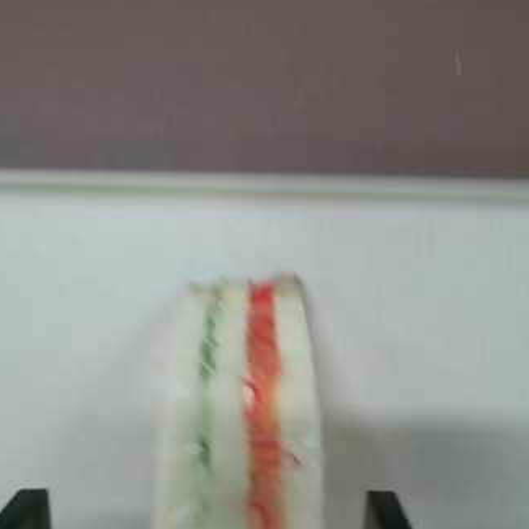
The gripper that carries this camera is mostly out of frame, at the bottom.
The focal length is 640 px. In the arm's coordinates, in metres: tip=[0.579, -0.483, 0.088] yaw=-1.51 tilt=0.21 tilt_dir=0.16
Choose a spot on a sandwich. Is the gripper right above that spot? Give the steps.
Sandwich: at (240, 477)
Going straight down, the gripper lands at: (224, 470)
Offset right in the image ≈ 0.006 m
Offset up in the image ≈ -0.001 m
Image right, in the arm's axes = (cos(yaw), sin(yaw)) = (cos(-1.51), sin(-1.51)) = (0.061, -0.998)
Image up, in the arm's axes = (-sin(yaw), cos(yaw)) = (0.998, 0.061)
Move = offset right × image right + offset up × image up = 0.006 × (0.061, -0.998) + (-0.001) × (0.998, 0.061) = (-0.001, -0.006) m
New position = tip + move = (0.579, -0.483) + (-0.001, -0.006) = (0.578, -0.489) m
Length of the move = √((-0.001)² + (-0.006)²) = 0.006 m
Lined up (within 0.02 m)? 0.006 < 0.02, so yes
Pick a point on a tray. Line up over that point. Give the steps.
Tray: at (516, 361)
Going straight down, the gripper lands at: (224, 470)
Offset right in the image ≈ 0.116 m
Offset up in the image ≈ 0.033 m
Image right, in the arm's axes = (cos(yaw), sin(yaw)) = (cos(-1.51), sin(-1.51)) = (0.061, -0.998)
Image up, in the arm's axes = (-sin(yaw), cos(yaw)) = (0.998, 0.061)
Move = offset right × image right + offset up × image up = 0.116 × (0.061, -0.998) + 0.033 × (0.998, 0.061) = (0.040, -0.114) m
New position = tip + move = (0.579, -0.483) + (0.040, -0.114) = (0.619, -0.597) m
Length of the move = √(0.040² + (-0.114)²) = 0.121 m
Lined up already (within 0.02 m)? 0.121 ≥ 0.02, so no
